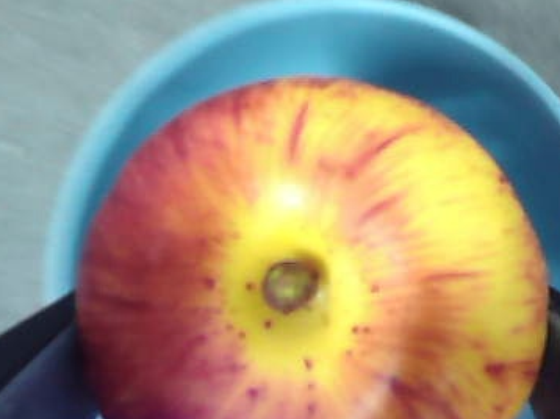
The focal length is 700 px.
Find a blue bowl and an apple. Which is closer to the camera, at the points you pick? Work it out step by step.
Blue bowl: at (399, 46), depth ≈ 15.8 cm
Apple: at (313, 291), depth ≈ 9.0 cm
Compare the depths: 9.0 < 15.8
Closer: apple
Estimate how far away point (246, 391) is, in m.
0.088
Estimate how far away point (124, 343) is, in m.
0.094
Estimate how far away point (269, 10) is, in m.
0.150
